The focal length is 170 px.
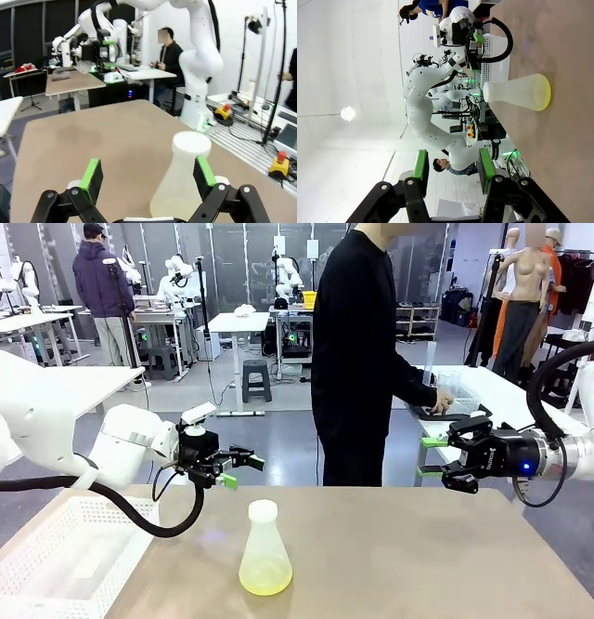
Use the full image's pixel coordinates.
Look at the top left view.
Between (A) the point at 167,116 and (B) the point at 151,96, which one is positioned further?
(B) the point at 151,96

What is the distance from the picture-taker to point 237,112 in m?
0.968

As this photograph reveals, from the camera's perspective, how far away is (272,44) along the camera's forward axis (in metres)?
1.756

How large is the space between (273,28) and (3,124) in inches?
117.12

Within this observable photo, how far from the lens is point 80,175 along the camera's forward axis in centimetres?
36.3

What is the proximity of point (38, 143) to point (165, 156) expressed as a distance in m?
0.415

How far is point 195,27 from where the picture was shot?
0.642 m

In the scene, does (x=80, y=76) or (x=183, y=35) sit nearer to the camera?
(x=80, y=76)

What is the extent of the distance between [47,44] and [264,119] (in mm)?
4174

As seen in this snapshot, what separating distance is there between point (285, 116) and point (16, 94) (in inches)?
186.03

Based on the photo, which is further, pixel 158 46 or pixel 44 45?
pixel 158 46

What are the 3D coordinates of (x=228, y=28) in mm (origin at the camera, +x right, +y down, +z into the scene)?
(1386, -1472, 2363)

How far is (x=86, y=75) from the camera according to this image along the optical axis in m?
2.032

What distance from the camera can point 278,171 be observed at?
1.564ft

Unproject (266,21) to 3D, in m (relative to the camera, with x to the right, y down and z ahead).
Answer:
(0.620, -0.484, 0.617)

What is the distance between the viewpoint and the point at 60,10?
3002mm

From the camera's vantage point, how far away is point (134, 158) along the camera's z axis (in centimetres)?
43.4
